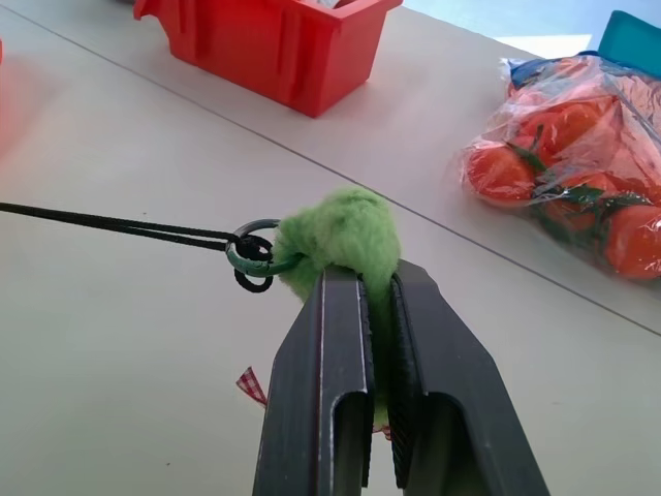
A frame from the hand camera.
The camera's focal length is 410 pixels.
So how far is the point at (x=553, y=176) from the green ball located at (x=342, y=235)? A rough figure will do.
It's about 0.23m.
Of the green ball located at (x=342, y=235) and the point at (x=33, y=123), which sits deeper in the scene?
My answer is the point at (x=33, y=123).
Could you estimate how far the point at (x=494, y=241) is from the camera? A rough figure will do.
Looks like 0.26m.
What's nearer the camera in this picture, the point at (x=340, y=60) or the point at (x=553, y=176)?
The closer one is the point at (x=553, y=176).
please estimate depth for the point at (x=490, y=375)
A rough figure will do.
The depth is 0.06m.
